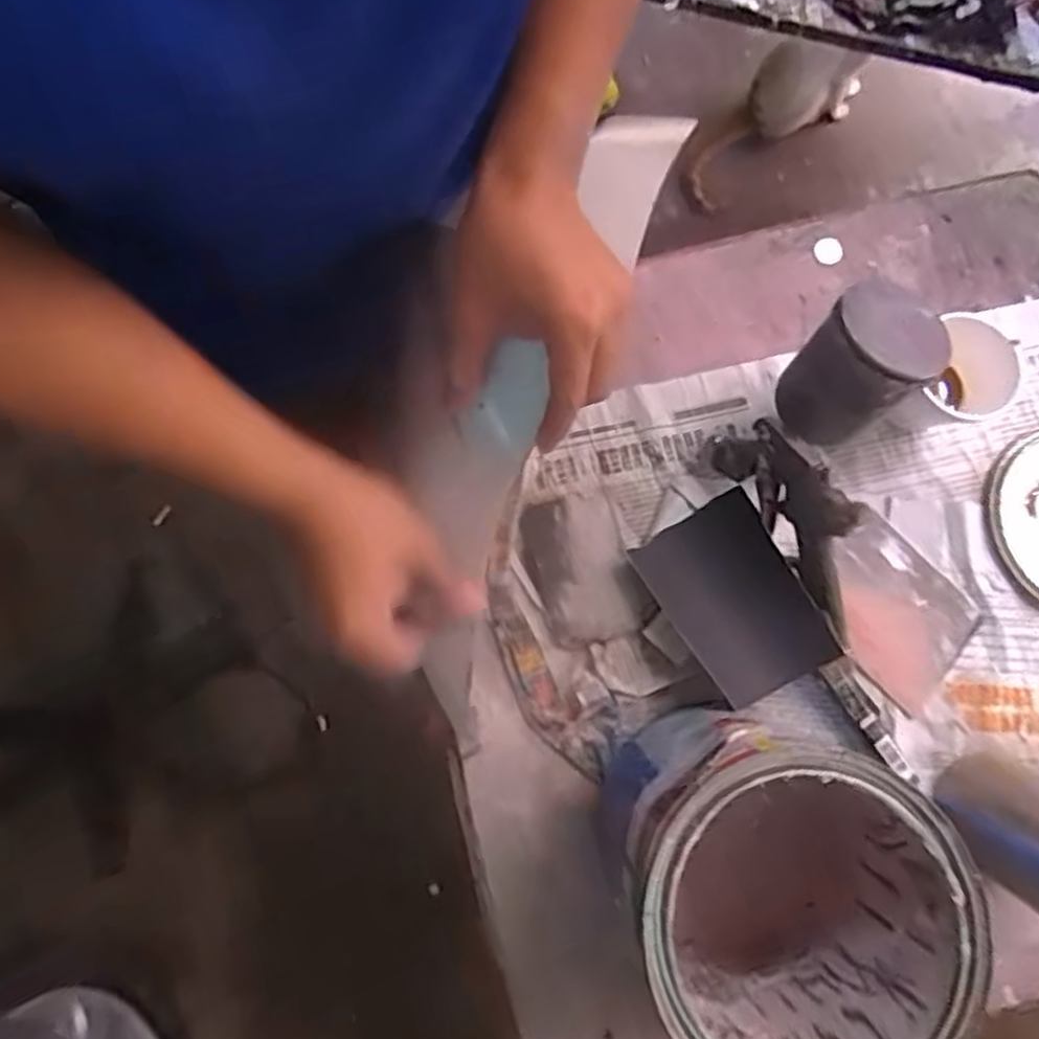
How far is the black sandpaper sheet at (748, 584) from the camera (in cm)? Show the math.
Edge pixels: (682, 520), (786, 685)
Real size ≈ 14.3 cm
Apparent size = sqrt((786 - 682)^2 + (685 - 520)^2) = 195 px
Focal length ≈ 790 px
Depth = focal length * real size / apparent size = 790 * 14.3 / 195 = 57.9 cm
